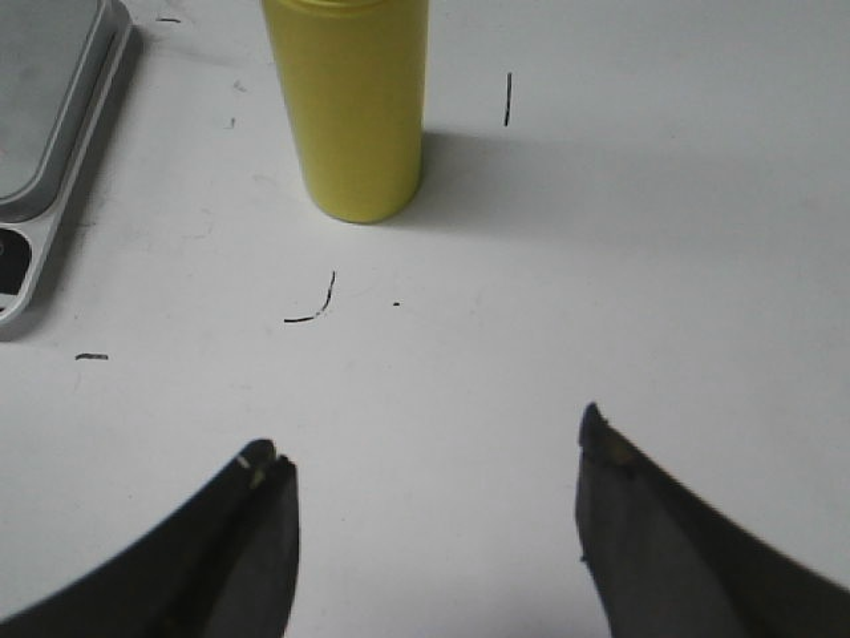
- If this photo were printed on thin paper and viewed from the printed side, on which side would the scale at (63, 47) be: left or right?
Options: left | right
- left
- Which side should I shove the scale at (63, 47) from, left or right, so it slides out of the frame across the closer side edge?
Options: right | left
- right
